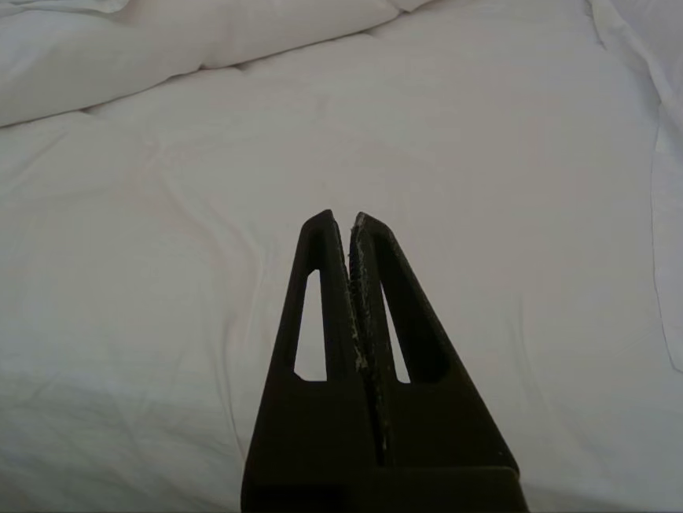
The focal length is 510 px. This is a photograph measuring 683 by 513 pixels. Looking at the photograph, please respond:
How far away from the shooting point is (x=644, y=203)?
1.419ft

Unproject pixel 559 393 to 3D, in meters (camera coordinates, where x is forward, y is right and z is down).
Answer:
(0.316, 0.130, 0.083)

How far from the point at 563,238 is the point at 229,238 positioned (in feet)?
0.844

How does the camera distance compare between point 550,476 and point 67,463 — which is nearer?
point 550,476

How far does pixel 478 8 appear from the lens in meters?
0.758

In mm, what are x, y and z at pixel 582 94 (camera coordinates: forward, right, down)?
(570, 261, -176)

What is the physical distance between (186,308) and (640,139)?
451mm

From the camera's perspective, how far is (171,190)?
1.419 ft

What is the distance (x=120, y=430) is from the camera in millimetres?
323

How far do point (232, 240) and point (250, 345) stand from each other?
3.81 inches

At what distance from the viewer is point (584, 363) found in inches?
12.89

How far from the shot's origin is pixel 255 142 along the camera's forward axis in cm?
49.5

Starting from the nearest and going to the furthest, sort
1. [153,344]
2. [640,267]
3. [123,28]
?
[153,344], [640,267], [123,28]

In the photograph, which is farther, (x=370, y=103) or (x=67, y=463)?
(x=370, y=103)

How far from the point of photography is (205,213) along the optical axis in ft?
1.356

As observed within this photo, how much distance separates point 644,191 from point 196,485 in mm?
420

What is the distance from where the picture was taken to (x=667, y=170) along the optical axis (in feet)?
1.528

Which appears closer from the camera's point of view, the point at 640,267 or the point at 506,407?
the point at 506,407

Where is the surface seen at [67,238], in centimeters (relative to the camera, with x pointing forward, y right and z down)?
(38.7, -21.7, -1.4)

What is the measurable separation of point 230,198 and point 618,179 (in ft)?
1.109

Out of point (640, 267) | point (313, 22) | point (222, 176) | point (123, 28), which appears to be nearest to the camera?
point (640, 267)

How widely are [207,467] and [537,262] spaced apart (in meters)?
0.271

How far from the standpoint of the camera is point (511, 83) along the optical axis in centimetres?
59.1
